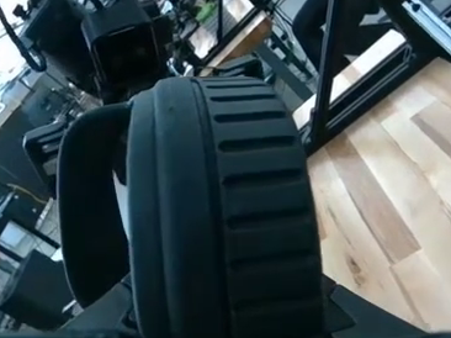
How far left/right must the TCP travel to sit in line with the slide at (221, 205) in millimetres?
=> 4 mm to the left
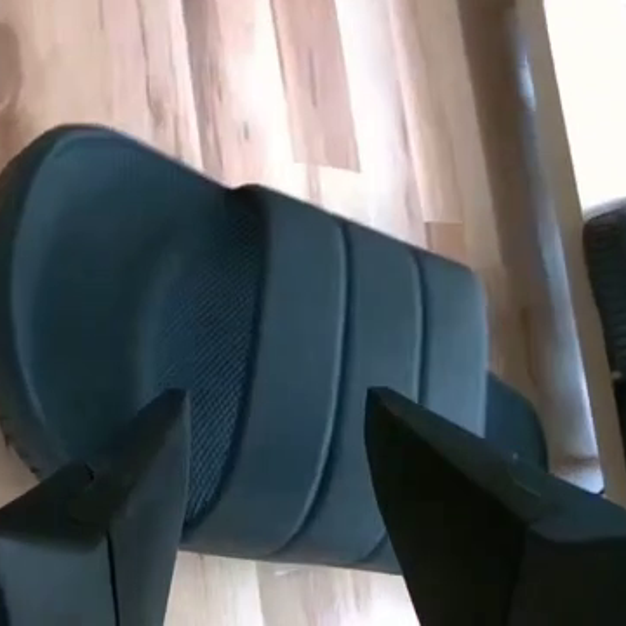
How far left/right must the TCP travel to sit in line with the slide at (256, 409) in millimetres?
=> 5 mm to the left
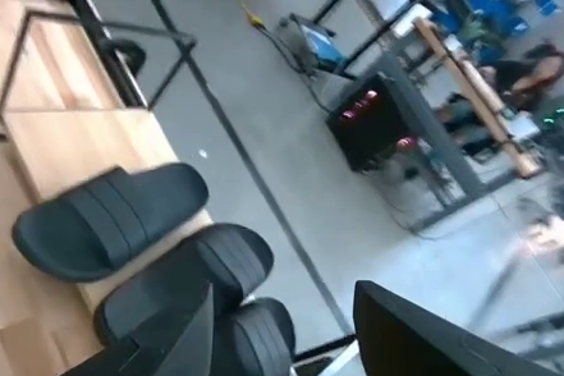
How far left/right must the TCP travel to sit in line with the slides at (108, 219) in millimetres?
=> 149 mm to the left
